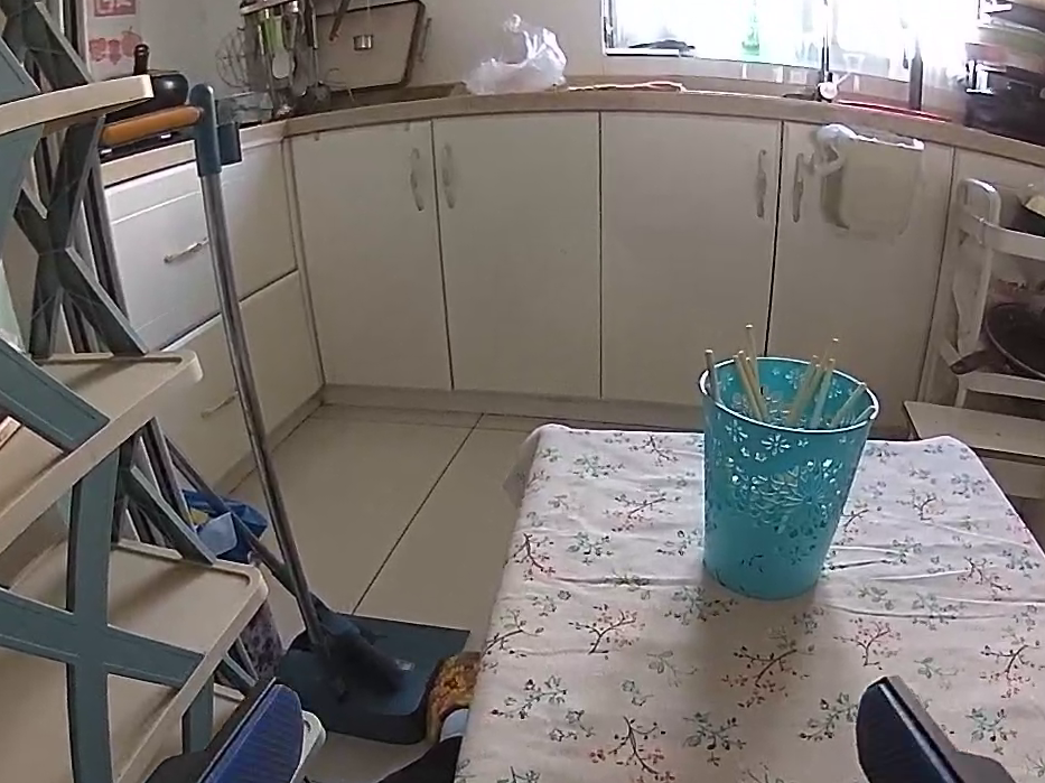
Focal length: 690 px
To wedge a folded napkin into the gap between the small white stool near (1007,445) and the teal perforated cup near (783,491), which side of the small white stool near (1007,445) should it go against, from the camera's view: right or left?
left
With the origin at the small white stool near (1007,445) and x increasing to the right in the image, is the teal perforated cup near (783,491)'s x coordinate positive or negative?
negative
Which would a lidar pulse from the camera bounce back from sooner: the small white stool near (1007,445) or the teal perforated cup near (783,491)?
the teal perforated cup
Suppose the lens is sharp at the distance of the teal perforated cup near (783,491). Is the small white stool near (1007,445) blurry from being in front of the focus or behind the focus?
behind the focus
